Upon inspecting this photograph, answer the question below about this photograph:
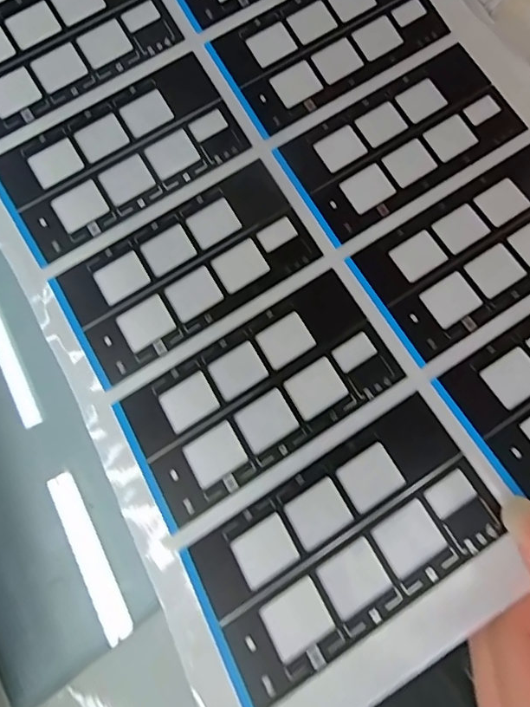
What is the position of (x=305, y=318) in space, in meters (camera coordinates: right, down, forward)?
(0.015, -0.017, 0.179)

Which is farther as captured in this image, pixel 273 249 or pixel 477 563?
pixel 273 249

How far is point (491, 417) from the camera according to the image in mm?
165

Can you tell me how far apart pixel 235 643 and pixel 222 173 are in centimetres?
15.0

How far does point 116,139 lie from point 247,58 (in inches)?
2.37

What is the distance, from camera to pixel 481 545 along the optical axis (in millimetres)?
158

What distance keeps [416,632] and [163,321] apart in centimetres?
12.0

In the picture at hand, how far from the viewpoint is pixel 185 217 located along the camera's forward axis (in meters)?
0.182

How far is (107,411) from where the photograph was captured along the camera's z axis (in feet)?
0.597

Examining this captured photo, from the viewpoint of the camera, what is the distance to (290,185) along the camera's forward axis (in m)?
0.180

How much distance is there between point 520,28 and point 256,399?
0.217m

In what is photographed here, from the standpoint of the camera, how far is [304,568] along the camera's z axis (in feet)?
0.547

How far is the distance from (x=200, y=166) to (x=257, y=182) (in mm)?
23

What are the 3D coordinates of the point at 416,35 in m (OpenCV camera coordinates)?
(0.062, -0.131, 0.175)

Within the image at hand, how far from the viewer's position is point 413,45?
0.576 ft

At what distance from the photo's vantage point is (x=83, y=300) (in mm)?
184

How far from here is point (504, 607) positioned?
15.4 centimetres

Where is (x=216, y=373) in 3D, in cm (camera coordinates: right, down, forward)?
(-1.6, 0.2, 18.0)

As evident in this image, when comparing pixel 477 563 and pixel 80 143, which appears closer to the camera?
pixel 477 563

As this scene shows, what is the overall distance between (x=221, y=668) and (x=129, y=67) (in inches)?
7.89
